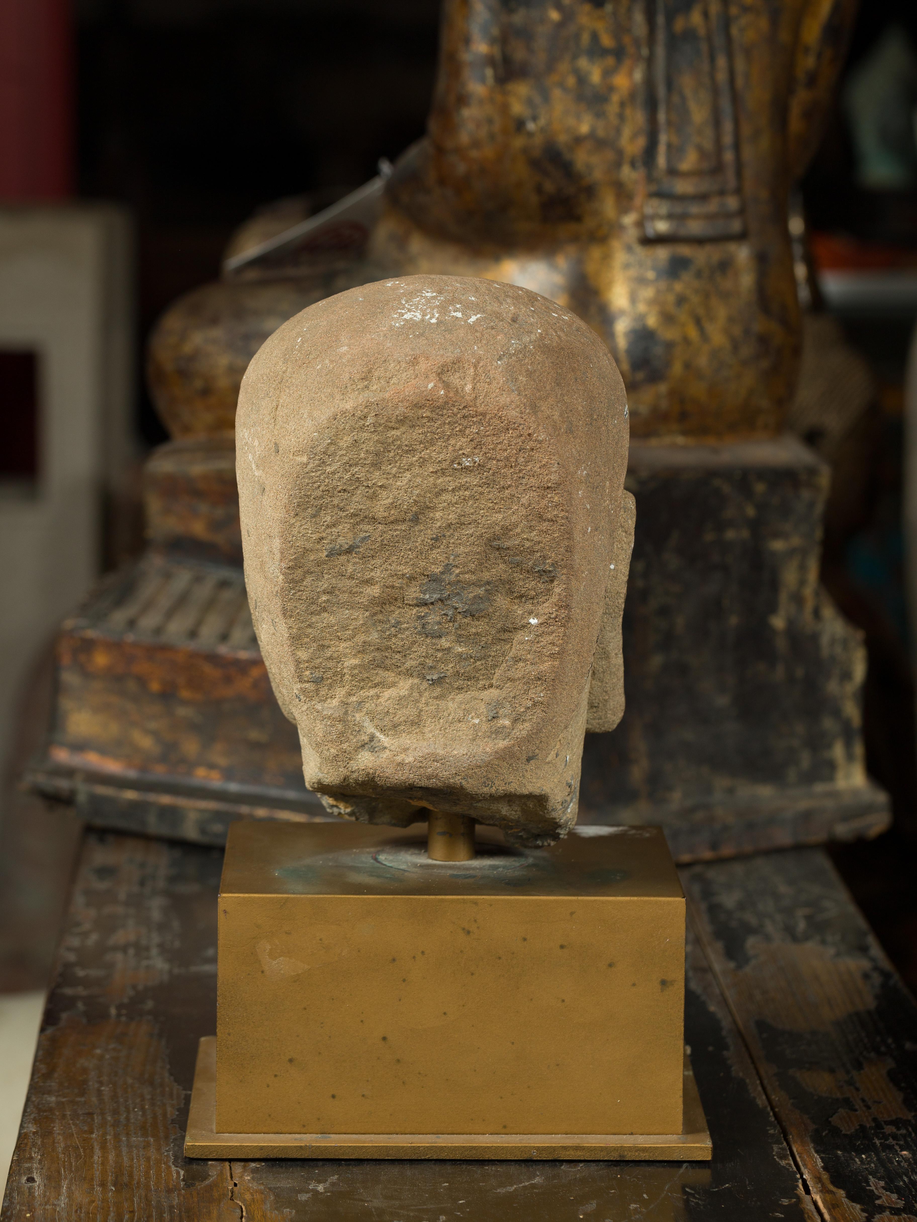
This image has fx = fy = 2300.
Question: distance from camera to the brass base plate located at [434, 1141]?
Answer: Roughly 973 mm.

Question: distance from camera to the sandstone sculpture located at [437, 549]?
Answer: Roughly 909 mm.

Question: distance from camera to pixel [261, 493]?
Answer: Roughly 927 mm.

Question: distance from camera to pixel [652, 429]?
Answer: Roughly 1274 mm.

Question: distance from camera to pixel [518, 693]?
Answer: Roughly 922 mm.

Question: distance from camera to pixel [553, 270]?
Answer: Roughly 1276 mm.

